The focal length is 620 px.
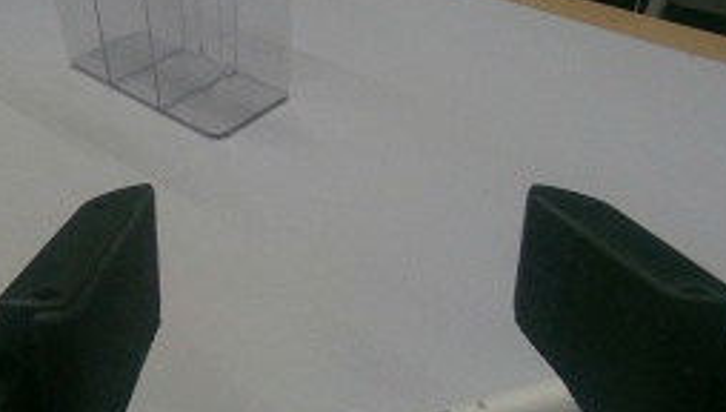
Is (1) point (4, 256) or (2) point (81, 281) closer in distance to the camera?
(2) point (81, 281)

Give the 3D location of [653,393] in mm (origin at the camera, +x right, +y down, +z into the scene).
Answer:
(33, 22, 78)

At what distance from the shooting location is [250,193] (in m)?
0.272

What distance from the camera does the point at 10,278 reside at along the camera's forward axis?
0.217 metres

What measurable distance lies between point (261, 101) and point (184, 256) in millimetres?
114

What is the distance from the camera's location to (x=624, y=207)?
29.3 cm

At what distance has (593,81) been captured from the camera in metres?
0.383

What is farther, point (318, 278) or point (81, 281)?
point (318, 278)

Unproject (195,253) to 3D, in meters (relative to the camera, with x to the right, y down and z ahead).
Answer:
(-0.066, 0.019, 0.240)

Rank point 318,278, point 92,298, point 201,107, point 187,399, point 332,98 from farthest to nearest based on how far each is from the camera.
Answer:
point 332,98, point 201,107, point 318,278, point 187,399, point 92,298

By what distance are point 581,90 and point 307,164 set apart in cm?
17.7

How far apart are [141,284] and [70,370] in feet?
0.082

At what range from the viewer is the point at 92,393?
0.066 m

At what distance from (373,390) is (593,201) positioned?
12.3cm

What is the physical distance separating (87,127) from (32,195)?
0.058m

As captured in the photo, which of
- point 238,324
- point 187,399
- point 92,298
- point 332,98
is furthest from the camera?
point 332,98

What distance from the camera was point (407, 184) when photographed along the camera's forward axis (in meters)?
0.289

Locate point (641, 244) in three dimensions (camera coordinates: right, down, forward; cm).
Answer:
(3.5, 0.5, 8.6)

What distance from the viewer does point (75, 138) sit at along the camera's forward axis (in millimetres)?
289

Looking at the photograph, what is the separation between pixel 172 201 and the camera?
261 mm

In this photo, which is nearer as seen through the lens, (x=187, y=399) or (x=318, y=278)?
(x=187, y=399)

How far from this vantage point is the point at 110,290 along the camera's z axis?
7.2 cm
